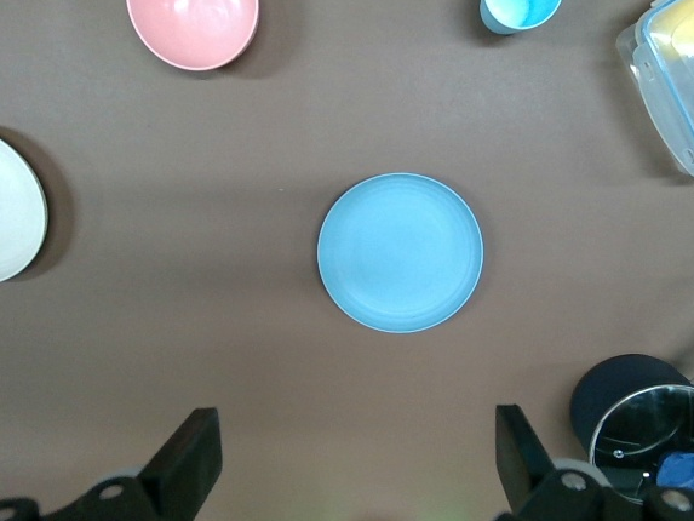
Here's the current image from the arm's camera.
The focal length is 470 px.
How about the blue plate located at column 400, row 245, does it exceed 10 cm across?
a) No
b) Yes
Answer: b
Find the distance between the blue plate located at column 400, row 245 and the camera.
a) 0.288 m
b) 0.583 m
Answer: b
